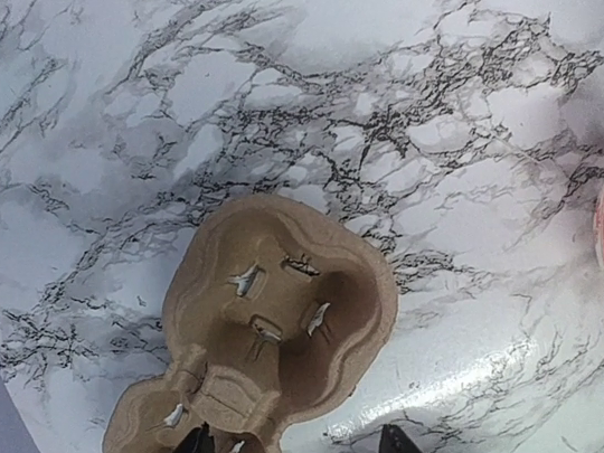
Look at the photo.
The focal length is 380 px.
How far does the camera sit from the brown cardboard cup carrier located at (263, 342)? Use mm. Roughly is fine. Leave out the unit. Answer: 208
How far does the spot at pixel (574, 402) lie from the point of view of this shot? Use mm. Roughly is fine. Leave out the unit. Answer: 206
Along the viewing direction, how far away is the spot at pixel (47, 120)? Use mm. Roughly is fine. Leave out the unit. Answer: 228
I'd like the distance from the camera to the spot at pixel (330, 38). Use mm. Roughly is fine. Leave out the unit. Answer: 216
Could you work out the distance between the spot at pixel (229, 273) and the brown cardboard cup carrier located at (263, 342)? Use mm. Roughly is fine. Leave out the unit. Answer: 47
